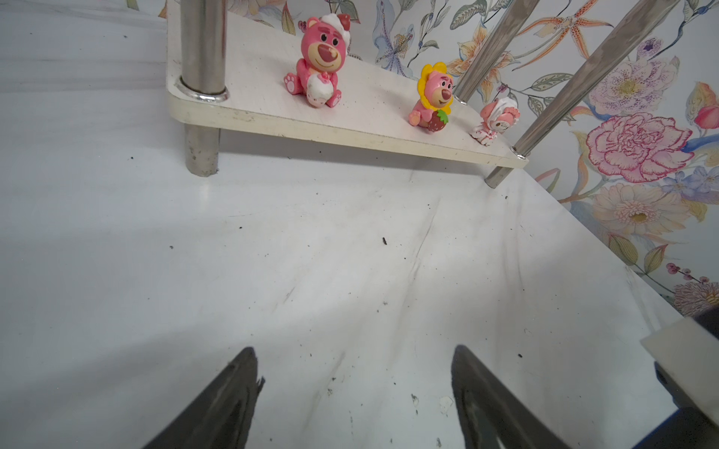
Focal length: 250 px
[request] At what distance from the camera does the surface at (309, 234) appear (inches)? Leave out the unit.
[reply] 8.5
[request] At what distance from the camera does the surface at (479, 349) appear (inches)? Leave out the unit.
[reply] 8.5
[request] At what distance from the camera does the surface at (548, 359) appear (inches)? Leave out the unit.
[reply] 9.5
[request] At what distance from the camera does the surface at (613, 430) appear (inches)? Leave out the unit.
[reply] 8.6
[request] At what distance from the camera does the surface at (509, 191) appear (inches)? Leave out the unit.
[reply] 19.2
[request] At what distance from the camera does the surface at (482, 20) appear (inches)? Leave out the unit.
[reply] 26.4
